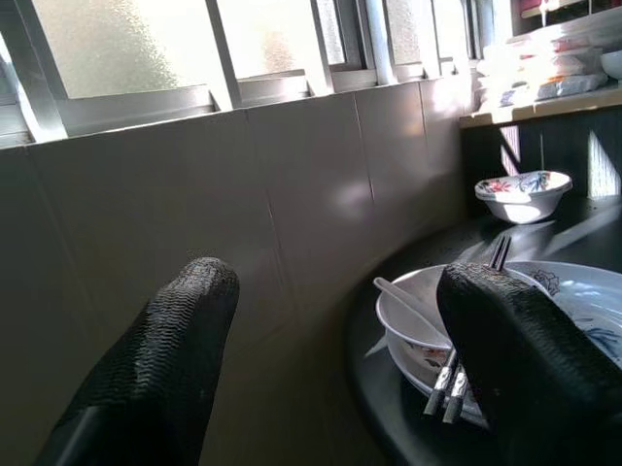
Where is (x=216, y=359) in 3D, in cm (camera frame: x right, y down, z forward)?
(-2.0, 2.7, 8.3)

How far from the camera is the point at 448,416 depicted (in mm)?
196

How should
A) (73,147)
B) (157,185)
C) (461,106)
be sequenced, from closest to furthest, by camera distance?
1. (73,147)
2. (157,185)
3. (461,106)

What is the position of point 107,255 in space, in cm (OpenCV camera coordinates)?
(-15.3, 1.6, 29.3)

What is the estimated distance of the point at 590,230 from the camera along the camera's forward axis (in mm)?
543

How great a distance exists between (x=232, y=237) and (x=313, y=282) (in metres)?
0.130

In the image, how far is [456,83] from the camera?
778 mm

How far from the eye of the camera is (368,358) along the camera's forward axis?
36.4 cm

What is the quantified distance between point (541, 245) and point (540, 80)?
0.405 metres

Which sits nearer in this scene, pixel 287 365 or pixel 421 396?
pixel 421 396

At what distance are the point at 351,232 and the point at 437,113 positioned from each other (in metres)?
0.348

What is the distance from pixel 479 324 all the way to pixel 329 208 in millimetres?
411

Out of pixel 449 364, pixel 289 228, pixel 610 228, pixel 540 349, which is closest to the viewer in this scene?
pixel 540 349

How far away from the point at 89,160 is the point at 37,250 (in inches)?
2.81

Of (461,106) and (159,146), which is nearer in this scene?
(159,146)

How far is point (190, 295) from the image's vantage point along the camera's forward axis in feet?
0.252

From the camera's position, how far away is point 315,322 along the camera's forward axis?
474 millimetres

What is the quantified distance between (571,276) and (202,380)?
0.395 m

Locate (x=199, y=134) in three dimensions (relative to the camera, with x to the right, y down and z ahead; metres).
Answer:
(-0.099, -0.089, 0.349)

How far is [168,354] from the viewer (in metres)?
0.064

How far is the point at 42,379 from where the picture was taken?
0.872 feet

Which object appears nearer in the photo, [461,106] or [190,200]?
[190,200]

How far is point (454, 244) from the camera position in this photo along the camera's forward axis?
1.949ft
